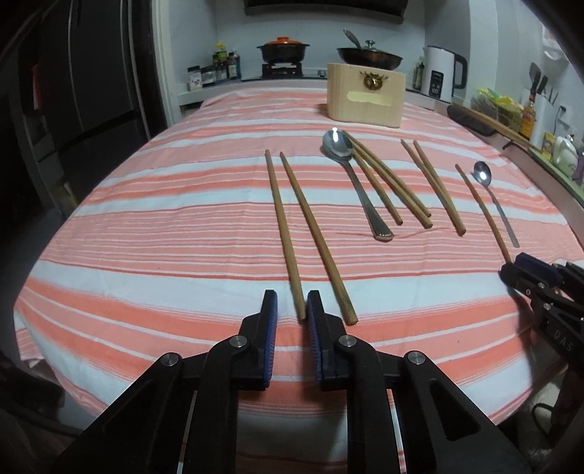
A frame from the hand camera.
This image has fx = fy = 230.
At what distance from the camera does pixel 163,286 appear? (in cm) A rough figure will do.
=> approximately 13 centimeters
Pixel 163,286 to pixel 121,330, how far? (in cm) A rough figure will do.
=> approximately 4 centimeters
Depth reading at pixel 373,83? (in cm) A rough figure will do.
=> approximately 34 centimeters
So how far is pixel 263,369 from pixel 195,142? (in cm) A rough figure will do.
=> approximately 38 centimeters
